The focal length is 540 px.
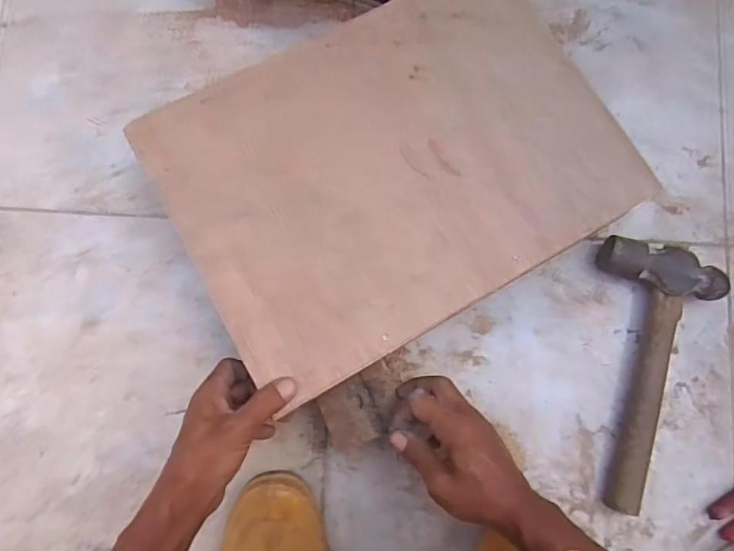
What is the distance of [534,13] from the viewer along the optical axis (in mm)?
536

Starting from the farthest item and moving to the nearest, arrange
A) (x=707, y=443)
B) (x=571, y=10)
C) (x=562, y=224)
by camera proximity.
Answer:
(x=571, y=10)
(x=707, y=443)
(x=562, y=224)

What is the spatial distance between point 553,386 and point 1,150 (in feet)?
2.090

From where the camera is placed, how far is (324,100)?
0.490m

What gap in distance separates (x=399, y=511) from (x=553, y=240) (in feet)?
0.983

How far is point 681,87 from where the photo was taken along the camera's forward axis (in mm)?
572

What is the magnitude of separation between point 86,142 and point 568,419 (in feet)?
1.906

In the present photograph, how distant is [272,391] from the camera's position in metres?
0.428

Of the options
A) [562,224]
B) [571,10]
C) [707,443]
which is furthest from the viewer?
[571,10]

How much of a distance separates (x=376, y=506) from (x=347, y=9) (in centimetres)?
52.6

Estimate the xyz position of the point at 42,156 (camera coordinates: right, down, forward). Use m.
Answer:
(-0.350, -0.129, 0.582)

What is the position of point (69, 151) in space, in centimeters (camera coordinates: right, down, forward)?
(-32.1, -13.4, 58.2)

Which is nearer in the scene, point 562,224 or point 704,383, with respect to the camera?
point 562,224

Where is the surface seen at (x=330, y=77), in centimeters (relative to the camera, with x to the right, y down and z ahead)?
(-3.3, -18.4, 49.6)

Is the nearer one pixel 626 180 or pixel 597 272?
pixel 626 180

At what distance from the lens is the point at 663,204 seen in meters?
0.560

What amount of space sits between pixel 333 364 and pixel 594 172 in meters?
0.290

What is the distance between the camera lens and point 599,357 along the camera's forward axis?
54.0cm

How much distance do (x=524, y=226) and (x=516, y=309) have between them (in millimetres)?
103

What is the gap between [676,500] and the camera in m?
0.522

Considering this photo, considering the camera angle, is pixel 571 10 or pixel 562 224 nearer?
pixel 562 224

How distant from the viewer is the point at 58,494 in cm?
53.5

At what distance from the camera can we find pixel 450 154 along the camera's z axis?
1.599 feet
